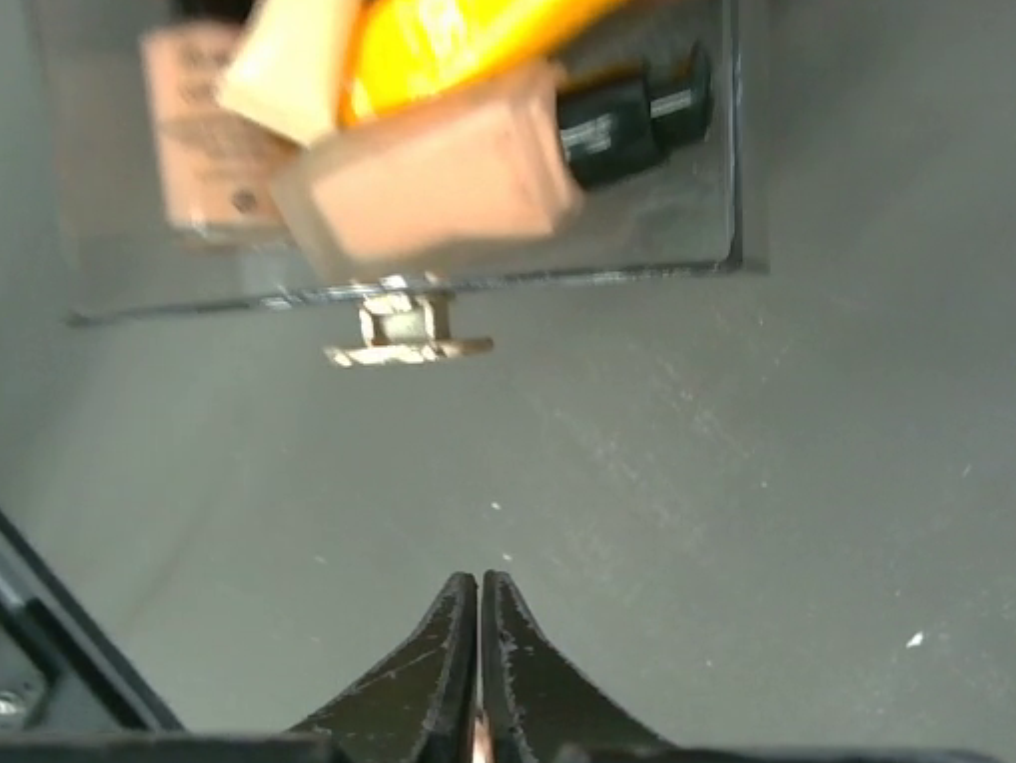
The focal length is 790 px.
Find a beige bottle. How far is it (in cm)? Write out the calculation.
Location: (284, 78)
Edge pixels: (238, 53), (344, 74)
Apparent span = sqrt((344 - 238)**2 + (74 - 53)**2) = 108 px
Physical span ~ 2.5 cm
Depth = focal length * physical span / apparent span = 790 * 2.5 / 108 = 18.3 cm
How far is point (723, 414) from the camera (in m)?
0.27
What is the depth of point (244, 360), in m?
0.35
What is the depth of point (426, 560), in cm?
33.0
